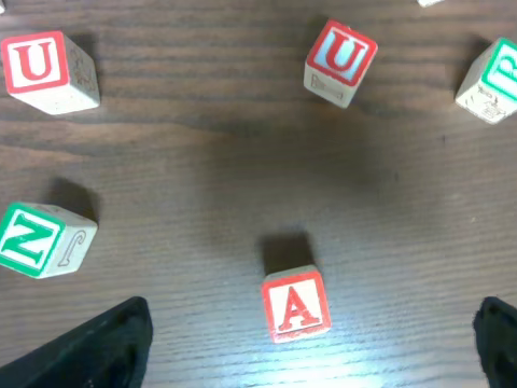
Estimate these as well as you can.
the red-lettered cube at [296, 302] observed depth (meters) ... 0.170
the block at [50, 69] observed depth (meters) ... 0.175
